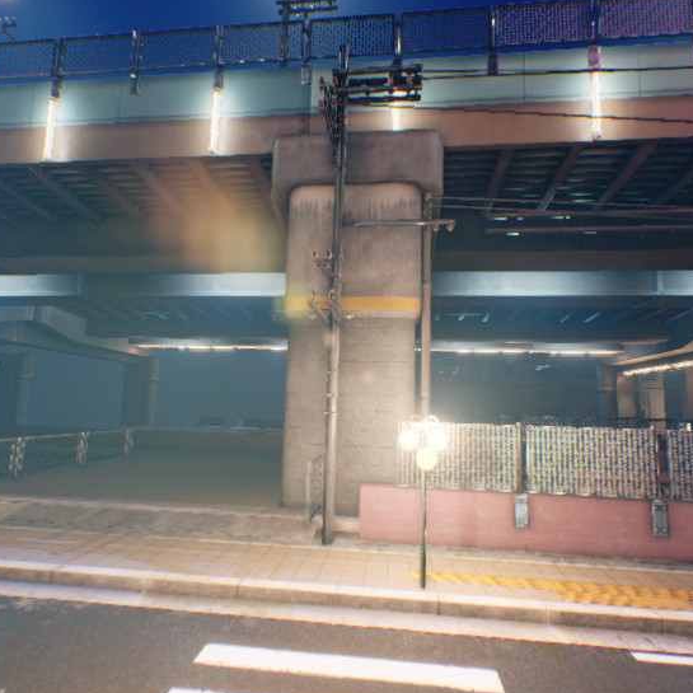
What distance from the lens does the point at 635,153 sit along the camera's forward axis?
36.0 feet

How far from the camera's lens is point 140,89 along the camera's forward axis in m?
12.2

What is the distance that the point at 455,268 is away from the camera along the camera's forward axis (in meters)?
15.5

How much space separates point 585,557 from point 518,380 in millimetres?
45453

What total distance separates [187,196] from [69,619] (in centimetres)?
1266

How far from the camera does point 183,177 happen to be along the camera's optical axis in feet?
42.8

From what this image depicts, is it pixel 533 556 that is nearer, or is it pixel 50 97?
pixel 533 556

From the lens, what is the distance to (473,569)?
6317mm

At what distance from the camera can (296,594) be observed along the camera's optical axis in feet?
18.0

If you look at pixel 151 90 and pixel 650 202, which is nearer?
pixel 151 90

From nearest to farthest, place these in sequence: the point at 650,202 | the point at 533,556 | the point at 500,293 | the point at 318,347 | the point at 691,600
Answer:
the point at 691,600 < the point at 533,556 < the point at 318,347 < the point at 650,202 < the point at 500,293

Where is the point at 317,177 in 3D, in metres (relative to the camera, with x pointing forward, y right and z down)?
(10.20, -0.71, -4.14)

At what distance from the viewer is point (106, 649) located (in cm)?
438

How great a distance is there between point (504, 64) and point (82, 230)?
50.0 feet

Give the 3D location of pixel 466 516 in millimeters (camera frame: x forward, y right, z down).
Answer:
(7323, 2201, 3139)

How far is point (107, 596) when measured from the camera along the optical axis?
554cm

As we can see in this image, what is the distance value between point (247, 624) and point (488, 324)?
2784 centimetres

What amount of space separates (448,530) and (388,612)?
244 cm

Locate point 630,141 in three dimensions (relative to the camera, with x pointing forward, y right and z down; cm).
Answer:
(1030, 713, -512)

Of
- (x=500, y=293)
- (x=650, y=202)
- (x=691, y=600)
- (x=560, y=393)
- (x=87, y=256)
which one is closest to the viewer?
(x=691, y=600)

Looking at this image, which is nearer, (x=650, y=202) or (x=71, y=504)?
(x=71, y=504)

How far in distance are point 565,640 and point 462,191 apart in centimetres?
1190

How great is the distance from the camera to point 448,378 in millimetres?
50072
